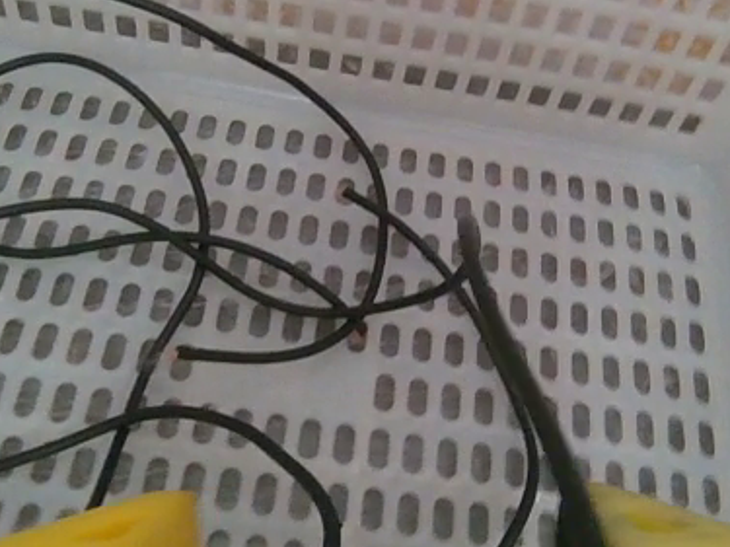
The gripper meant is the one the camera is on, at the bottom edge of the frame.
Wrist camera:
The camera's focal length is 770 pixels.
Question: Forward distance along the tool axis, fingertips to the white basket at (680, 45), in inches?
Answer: About 6.7 in.

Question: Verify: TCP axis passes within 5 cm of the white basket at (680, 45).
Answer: no

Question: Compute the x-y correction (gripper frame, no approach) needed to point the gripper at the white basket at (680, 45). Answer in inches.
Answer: Right 3.7 in, up 1.0 in.

